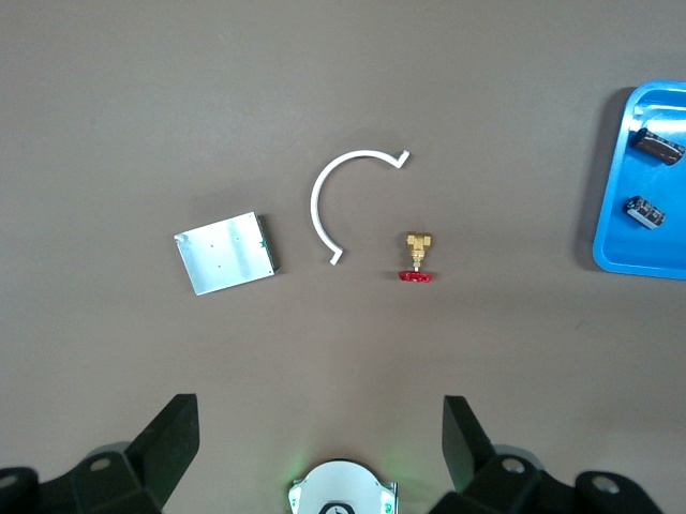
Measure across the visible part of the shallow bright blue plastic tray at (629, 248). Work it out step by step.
Physical span ~ 25.8 cm
Edges: (639, 87), (639, 274)
Span in pixels = 274 - 87 = 187 px
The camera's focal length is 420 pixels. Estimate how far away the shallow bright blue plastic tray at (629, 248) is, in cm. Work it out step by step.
Depth = focal length * physical span / span in pixels = 420 * 25.8 / 187 = 57.9 cm
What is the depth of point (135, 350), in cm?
70.7
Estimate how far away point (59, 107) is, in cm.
62.6
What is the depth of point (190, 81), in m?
0.607
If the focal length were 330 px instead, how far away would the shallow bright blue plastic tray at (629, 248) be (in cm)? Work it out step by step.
Depth = focal length * physical span / span in pixels = 330 * 25.8 / 187 = 45.5 cm
